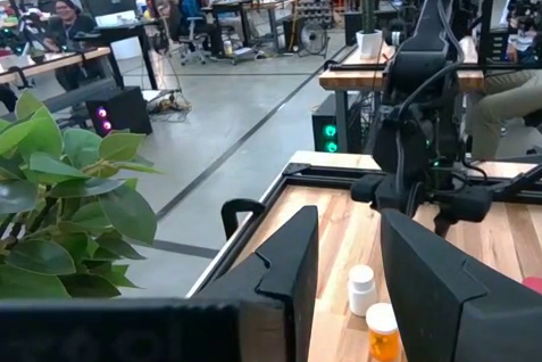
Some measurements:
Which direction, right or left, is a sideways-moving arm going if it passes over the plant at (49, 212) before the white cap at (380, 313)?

Right

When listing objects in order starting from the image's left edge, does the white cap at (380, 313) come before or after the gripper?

After

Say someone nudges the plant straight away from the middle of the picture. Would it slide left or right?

Left

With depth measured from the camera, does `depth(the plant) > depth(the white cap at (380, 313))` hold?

No

